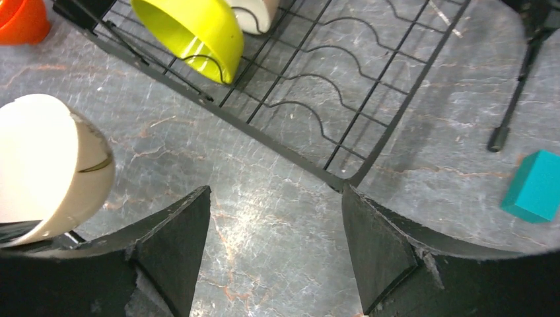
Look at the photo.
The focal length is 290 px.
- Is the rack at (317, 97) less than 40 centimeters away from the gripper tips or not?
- yes
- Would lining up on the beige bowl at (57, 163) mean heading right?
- no
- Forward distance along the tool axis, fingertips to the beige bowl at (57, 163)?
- About 5.6 centimeters.
